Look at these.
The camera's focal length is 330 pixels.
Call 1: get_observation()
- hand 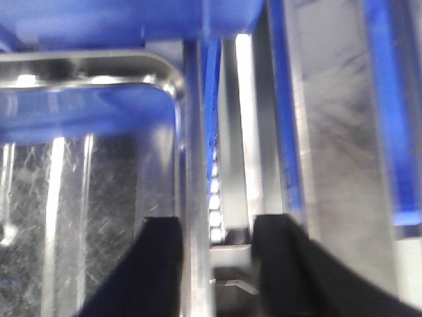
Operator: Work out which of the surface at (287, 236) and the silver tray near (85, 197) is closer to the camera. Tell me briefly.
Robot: The surface at (287, 236), by the look of it.
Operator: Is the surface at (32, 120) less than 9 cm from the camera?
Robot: Nope
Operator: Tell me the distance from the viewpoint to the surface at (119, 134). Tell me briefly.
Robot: 22.6 cm from the camera.
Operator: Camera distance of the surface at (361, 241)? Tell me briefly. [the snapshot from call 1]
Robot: Somewhere near 19.0 cm.
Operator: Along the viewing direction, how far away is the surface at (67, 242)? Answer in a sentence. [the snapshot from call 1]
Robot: It's roughly 21.9 cm from the lens.
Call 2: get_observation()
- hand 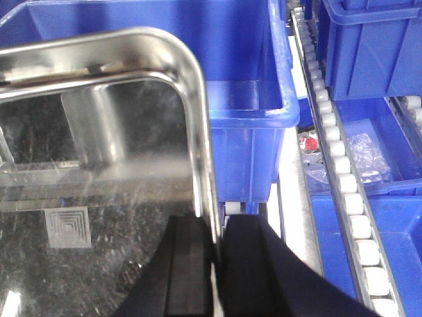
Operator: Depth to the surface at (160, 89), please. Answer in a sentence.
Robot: Its depth is about 17.3 cm.
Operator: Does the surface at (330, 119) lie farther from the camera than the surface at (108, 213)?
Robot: Yep
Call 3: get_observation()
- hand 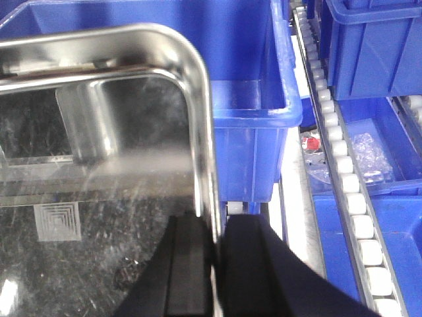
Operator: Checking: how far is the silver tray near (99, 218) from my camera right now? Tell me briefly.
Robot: Somewhere near 16.7 cm.
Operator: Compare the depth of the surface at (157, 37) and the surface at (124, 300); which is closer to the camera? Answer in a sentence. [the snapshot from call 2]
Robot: The surface at (124, 300) is closer to the camera.
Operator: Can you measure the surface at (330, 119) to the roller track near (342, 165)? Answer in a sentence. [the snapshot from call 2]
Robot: It comes to 8.8 cm.
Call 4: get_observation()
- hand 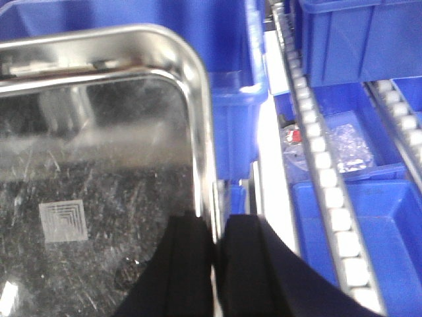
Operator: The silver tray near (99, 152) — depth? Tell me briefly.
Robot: Looks like 18.5 cm.
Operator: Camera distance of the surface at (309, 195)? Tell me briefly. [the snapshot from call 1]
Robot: Looks like 19.1 cm.
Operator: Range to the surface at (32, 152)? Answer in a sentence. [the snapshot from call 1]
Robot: The camera is 22.9 cm from the surface at (32, 152).
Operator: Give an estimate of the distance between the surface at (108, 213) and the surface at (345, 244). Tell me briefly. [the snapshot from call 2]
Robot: 37.4 cm
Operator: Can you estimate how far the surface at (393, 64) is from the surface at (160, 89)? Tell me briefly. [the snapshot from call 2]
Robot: ~49.5 cm
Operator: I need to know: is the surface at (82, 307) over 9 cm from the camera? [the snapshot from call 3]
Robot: Yep
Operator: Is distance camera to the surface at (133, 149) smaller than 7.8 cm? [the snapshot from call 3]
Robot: Nope
